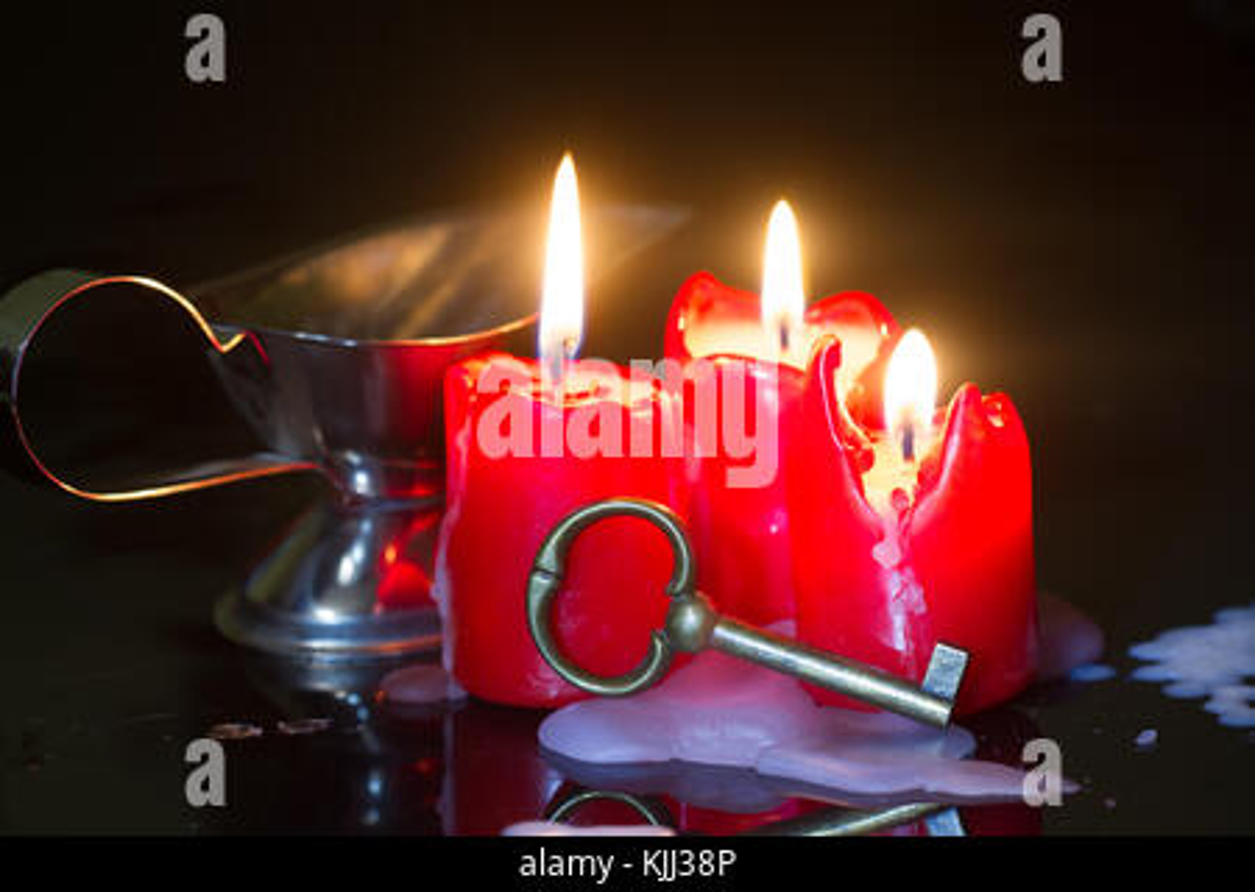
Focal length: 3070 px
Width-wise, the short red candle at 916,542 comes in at 1.8 in.
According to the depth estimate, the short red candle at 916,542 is 21.4 in from the camera.
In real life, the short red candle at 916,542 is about 2.8 in long.
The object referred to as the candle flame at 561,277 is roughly 1.7 in long.
